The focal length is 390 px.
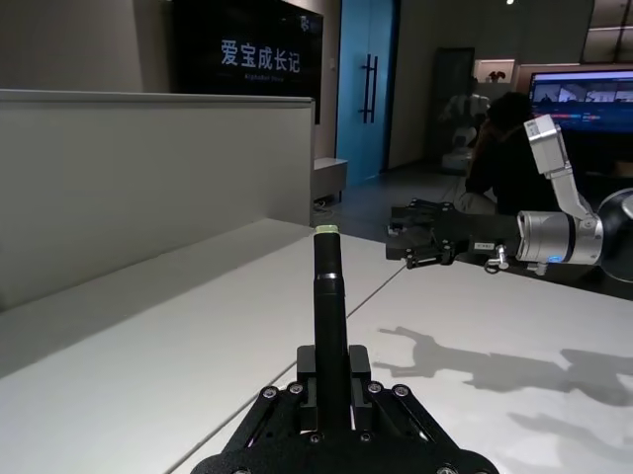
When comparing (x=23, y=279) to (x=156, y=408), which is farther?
(x=23, y=279)

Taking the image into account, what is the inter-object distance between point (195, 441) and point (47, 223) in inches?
18.70

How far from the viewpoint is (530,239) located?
0.394 meters

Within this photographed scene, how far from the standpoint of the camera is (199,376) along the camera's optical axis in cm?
44.4

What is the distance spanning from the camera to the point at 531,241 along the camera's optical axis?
15.49 inches

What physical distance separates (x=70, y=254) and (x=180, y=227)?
8.84 inches

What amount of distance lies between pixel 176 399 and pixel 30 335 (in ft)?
0.848

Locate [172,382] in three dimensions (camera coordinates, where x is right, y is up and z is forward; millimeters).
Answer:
(-161, -162, 436)

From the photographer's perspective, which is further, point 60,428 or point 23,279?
point 23,279

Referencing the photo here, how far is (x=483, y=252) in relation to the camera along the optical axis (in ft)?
1.370

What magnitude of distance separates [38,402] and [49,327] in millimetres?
145

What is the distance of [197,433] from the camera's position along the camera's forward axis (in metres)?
0.378

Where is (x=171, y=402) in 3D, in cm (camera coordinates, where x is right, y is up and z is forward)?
(-15.3, -17.4, 41.2)

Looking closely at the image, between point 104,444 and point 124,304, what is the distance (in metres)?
0.243

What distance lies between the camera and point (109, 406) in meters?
0.408

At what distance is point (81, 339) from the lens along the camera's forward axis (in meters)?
0.505

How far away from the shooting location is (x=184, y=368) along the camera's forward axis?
45.6cm

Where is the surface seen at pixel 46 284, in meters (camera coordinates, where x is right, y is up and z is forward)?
(-0.442, -0.075, 0.634)

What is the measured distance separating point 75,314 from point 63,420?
0.650ft

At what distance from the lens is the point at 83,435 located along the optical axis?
37.6cm
